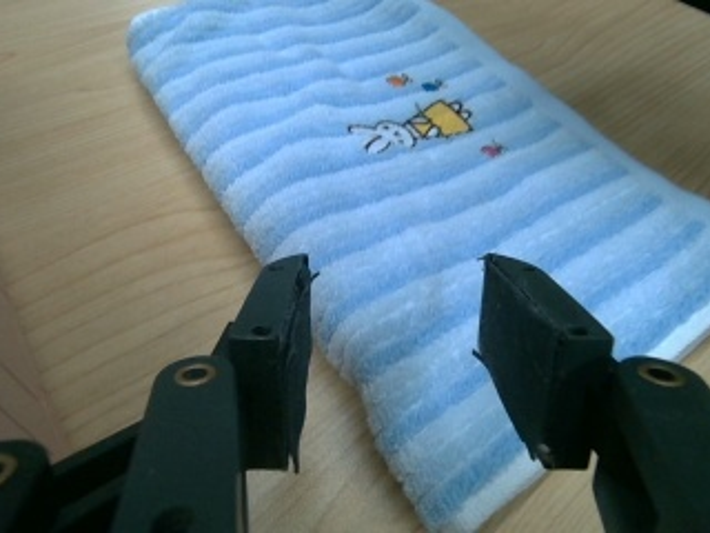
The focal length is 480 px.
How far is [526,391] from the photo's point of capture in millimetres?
82

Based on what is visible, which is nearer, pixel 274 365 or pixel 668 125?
pixel 274 365

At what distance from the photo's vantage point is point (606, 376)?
0.235 feet

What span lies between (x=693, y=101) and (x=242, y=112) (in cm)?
23.5

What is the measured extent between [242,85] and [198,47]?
0.037m

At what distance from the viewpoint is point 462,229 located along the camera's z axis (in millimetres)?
173

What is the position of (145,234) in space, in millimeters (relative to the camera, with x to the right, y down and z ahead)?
(-79, -12, 180)

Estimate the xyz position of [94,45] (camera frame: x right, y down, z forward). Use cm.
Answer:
(-14.0, -11.9, 25.4)

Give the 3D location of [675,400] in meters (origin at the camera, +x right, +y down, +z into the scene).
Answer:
(0.041, 0.017, 0.062)

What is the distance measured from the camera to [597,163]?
0.651ft

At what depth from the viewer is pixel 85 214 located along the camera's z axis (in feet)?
0.603

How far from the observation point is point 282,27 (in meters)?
0.247

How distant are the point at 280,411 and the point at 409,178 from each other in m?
0.131

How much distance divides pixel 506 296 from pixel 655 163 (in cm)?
18.1

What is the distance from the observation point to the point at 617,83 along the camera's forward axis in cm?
26.3

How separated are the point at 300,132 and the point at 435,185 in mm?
57

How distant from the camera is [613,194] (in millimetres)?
189

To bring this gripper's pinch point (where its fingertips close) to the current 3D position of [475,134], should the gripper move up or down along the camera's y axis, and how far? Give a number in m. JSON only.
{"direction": "up", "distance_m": 0.065}

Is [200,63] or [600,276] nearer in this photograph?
[600,276]

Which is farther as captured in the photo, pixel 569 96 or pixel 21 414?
pixel 569 96

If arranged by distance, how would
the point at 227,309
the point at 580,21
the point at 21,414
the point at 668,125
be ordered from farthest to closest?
the point at 580,21 > the point at 668,125 > the point at 227,309 > the point at 21,414

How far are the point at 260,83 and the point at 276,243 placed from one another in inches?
3.56

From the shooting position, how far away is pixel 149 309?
161mm

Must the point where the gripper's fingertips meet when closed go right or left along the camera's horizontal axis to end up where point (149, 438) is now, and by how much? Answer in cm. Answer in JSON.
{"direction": "left", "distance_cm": 3.2}

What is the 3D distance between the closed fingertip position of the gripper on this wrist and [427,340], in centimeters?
3.6

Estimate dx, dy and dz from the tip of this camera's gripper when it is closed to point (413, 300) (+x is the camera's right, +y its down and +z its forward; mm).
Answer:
(11, 3, 37)

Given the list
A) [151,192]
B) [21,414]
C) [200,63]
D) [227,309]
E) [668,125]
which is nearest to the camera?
[21,414]
